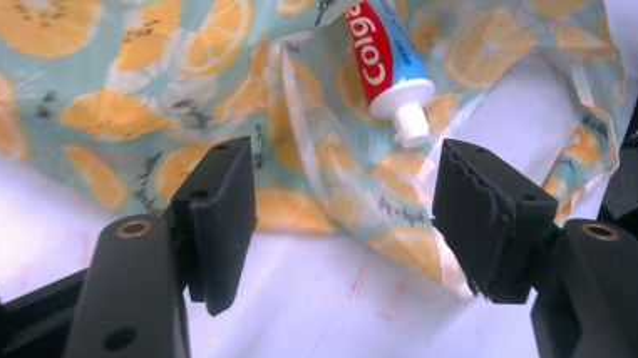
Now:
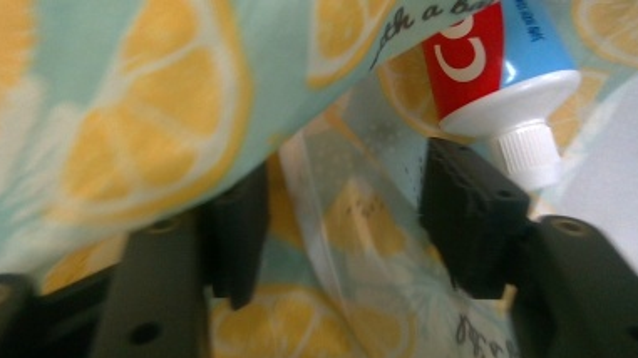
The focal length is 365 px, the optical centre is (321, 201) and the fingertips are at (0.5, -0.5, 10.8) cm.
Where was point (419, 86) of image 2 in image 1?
[360, 92]
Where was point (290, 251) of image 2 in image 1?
[294, 172]
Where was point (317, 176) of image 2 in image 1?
[312, 132]
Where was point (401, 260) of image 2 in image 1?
[353, 173]
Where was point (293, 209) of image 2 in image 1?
[297, 149]
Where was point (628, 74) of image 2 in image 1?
[474, 93]
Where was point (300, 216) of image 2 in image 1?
[301, 152]
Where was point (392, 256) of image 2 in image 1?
[350, 172]
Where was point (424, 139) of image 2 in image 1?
[364, 123]
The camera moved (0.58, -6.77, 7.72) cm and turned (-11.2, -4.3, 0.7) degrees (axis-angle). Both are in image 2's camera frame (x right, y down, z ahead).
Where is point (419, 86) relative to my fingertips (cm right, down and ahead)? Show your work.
Match in image 1: (360, 92)
Lens distortion: small
Without the rotation = (360, 92) rotated by (11.2, 4.3, -0.7) degrees = (391, 6)
Disparity in y = 6 − 86 = -80 px
Pixels from centre = 6 − 201 = -195 px
Depth = (focal length × move down − pixels from centre × move ahead) ÷ disparity = (365 × (-6.77) − (-195) × 7.72) ÷ (-80) = (-2471.05 − (-1505.4)) ÷ (-80) = -965.65 ÷ (-80) = 12.1 cm
Right of the camera = (x − centre x) × depth ÷ focal length = (419 − 321) × 12.1 ÷ 365 = 3.2 cm
Down from the camera = (y − centre y) × depth ÷ focal length = (86 − 201) × 12.1 ÷ 365 = -3.8 cm
Offset = (right, down, depth) − fingertips = (3.2, -3.8, 12.1) − (0.5, -0.5, 10.8) = (2.7, -3.3, 1.3) cm
Between the fingers? no
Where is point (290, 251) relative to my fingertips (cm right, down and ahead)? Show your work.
Match in image 1: (294, 172)
Lens distortion: small
Without the rotation = (294, 172) rotated by (11.2, 4.3, -0.7) degrees = (320, 98)
Disparity in y = 98 − 251 = -153 px
Pixels from centre = 98 − 201 = -103 px
Depth = (focal length × move down − pixels from centre × move ahead) ÷ disparity = (365 × (-6.77) − (-103) × 7.72) ÷ (-153) = (-2471.05 − (-795.16)) ÷ (-153) = -1675.89 ÷ (-153) = 11.0 cm
Right of the camera = (x − centre x) × depth ÷ focal length = (290 − 321) × 11.0 ÷ 365 = -0.9 cm
Down from the camera = (y − centre y) × depth ÷ focal length = (251 − 201) × 11.0 ÷ 365 = 1.5 cm
Offset = (right, down, depth) − fingertips = (-0.9, 1.5, 11.0) − (0.5, -0.5, 10.8) = (-1.4, 2.0, 0.2) cm
Between the fingers? no
